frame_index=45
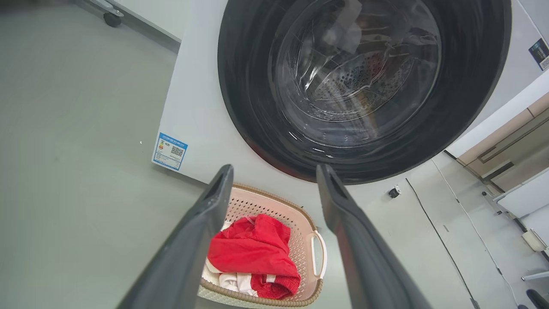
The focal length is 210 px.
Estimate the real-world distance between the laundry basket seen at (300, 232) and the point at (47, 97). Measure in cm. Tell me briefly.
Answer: 80.2 cm or so.
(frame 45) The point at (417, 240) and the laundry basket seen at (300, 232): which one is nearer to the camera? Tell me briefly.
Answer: the laundry basket seen at (300, 232)
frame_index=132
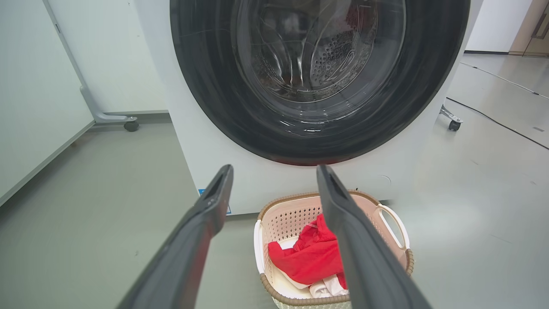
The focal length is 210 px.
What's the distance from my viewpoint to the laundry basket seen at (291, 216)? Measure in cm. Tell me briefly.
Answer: The depth is 55.4 cm.
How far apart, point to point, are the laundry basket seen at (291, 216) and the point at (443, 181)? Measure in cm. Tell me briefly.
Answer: About 69.9 cm apart.
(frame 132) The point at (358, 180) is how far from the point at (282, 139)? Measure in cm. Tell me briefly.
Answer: Straight line: 26.3 cm.
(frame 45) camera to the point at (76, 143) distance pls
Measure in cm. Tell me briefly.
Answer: The camera is 52.1 cm from the point at (76, 143).
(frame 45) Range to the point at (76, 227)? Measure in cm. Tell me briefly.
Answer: It's roughly 41.3 cm from the lens.
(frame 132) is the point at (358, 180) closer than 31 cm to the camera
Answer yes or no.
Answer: No.
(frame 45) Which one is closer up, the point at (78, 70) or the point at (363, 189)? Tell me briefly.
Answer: The closer one is the point at (363, 189).
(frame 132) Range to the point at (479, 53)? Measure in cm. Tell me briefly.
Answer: Looks like 244.3 cm.
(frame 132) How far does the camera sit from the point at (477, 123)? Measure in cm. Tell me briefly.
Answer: Estimated at 124.3 cm.
